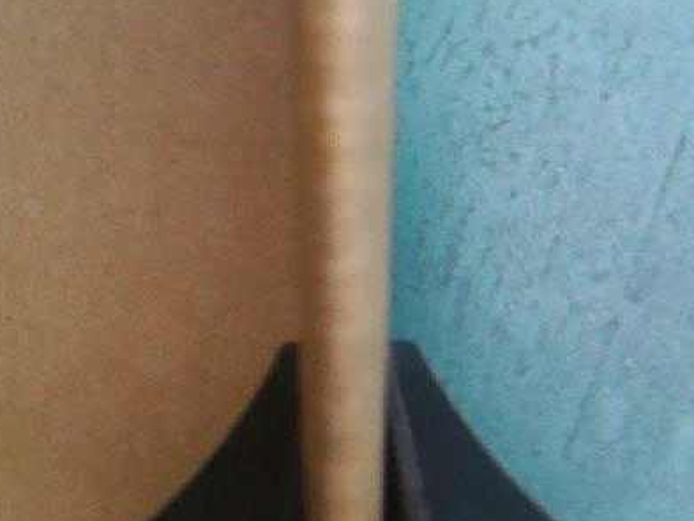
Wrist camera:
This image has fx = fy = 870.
From where this photo was taken, how far away is the spot at pixel (x=539, y=241) in millimeters? A rough figure will do. Tell me briefly. Answer: The spot at pixel (x=539, y=241) is at a depth of 257 mm.
From where this photo was taken, how far away is the spot at pixel (x=611, y=189) in millimeters? A rough figure will do. Tell me briefly. Answer: The spot at pixel (x=611, y=189) is at a depth of 258 mm.
How far does the camera sit from the spot at pixel (x=399, y=332) in millimeters? A rough figure will do. Tell me briefly. Answer: The range from the camera to the spot at pixel (x=399, y=332) is 256 mm.
What's the distance to the spot at pixel (x=622, y=184) from the camera position in millimeters? A rough figure will do. Tell me briefly. Answer: In camera coordinates, the spot at pixel (x=622, y=184) has a depth of 258 mm.
How far from the camera would you say the spot at pixel (x=553, y=175) is in millimeters? A rough figure will do. Tell me briefly. Answer: The spot at pixel (x=553, y=175) is at a depth of 260 mm.
Tell me the distance from the viewpoint to the spot at pixel (x=680, y=384). [millimeters] A rough figure will do. Tell me briefly. Answer: Relative to the camera, the spot at pixel (x=680, y=384) sits at a depth of 248 mm.
